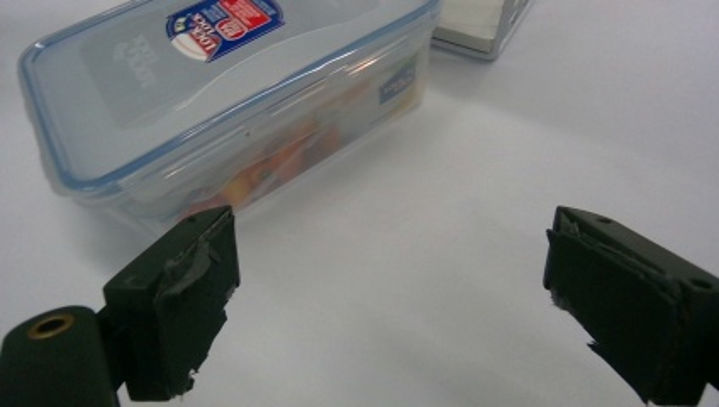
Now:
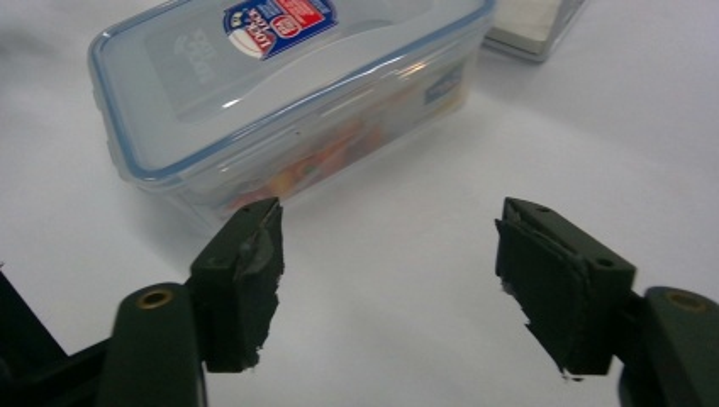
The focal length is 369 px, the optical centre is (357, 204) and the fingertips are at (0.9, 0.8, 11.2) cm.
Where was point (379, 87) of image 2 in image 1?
[330, 83]
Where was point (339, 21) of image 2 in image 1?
[286, 21]
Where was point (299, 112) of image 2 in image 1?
[247, 112]
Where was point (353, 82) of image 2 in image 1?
[303, 78]
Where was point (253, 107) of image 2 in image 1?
[198, 109]
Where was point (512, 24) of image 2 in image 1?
[459, 25]
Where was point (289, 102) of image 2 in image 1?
[236, 102]
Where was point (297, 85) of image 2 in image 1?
[244, 85]
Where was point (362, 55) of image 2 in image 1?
[310, 53]
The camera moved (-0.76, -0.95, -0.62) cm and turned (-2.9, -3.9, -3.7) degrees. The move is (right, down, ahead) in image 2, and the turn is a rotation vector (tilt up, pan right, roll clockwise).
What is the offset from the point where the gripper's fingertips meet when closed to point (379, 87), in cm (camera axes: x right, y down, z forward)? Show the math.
Same point in image 1: (330, 83)
Lens distortion: small
With the camera's turn undone = (330, 83) rotated by (2.9, 3.9, 3.7) degrees = (363, 62)
Parallax in y = 62 - 87 = -25 px
Pixels from centre = 62 - 204 = -142 px
Depth = (focal length × move down - pixels from centre × move ahead) / parallax = (369 × (-0.95) - (-142) × (-0.62)) / (-25) = (-350.55 - 88.04) / (-25) = -438.59 / (-25) = 17.5 cm
Right of the camera = (x - centre x) × depth / focal length = (379 - 357) × 17.5 / 369 = 1.0 cm
Down from the camera = (y - centre y) × depth / focal length = (87 - 204) × 17.5 / 369 = -5.5 cm
From the fingertips = (right, down, depth) - fingertips = (1.0, -5.5, 17.5) - (0.9, 0.8, 11.2) = (0.1, -6.3, 6.3) cm
Would the fingertips close on that exact spot? no
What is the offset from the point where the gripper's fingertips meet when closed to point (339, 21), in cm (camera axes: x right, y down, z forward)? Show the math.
Same point in image 1: (286, 21)
Lens distortion: small
With the camera's turn undone = (286, 21) rotated by (2.9, 3.9, 3.7) degrees = (323, -4)
Parallax in y = -4 - 21 = -25 px
Pixels from centre = -4 - 204 = -208 px
Depth = (focal length × move down - pixels from centre × move ahead) / parallax = (369 × (-0.95) - (-208) × (-0.62)) / (-25) = (-350.55 - 128.96) / (-25) = -479.51 / (-25) = 19.2 cm
Right of the camera = (x - centre x) × depth / focal length = (339 - 357) × 19.2 / 369 = -0.9 cm
Down from the camera = (y - centre y) × depth / focal length = (21 - 204) × 19.2 / 369 = -9.5 cm
From the fingertips = (right, down, depth) - fingertips = (-0.9, -9.5, 19.2) - (0.9, 0.8, 11.2) = (-1.8, -10.3, 8.0) cm
Would the fingertips close on that exact spot? no
